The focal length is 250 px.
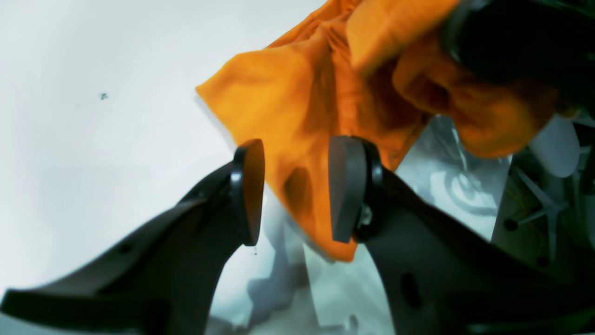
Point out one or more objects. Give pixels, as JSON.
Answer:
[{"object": "T-shirt", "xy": [297, 116]}]

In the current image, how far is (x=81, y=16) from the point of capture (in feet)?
0.429

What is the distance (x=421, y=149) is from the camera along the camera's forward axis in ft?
0.768

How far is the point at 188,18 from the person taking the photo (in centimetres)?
15.9

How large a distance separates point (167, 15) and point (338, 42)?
11.9cm

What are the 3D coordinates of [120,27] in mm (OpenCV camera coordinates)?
(-101, -79, 138)

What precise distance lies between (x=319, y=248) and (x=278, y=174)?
5.5 centimetres

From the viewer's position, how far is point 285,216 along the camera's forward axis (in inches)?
6.37

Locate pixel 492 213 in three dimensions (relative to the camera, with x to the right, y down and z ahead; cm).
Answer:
(18.3, 4.2, 24.3)

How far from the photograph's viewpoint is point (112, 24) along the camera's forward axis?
13.7cm

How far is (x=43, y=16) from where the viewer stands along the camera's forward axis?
12.3 centimetres

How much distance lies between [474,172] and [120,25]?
0.307m

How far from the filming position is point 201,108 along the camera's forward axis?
14.8 centimetres

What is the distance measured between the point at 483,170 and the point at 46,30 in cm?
34.7

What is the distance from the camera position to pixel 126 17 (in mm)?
141
